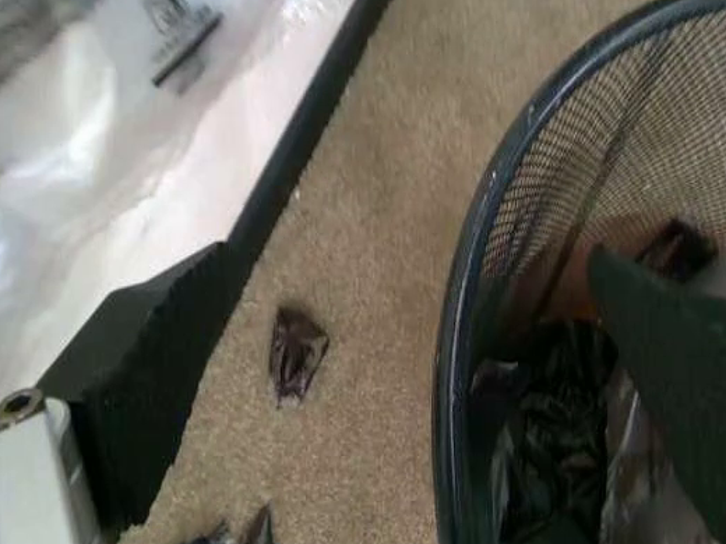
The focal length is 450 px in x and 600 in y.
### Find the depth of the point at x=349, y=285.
42.9 centimetres

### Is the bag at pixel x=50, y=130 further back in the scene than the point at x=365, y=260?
no

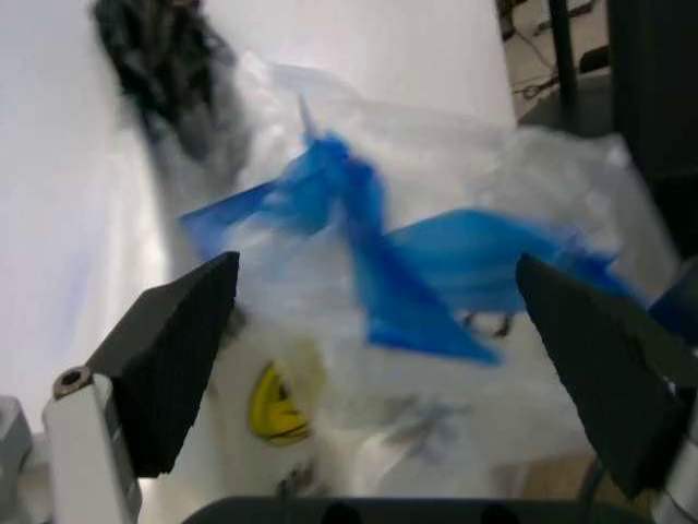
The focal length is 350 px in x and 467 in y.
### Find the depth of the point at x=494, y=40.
55.9 centimetres

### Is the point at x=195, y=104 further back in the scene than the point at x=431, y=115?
no

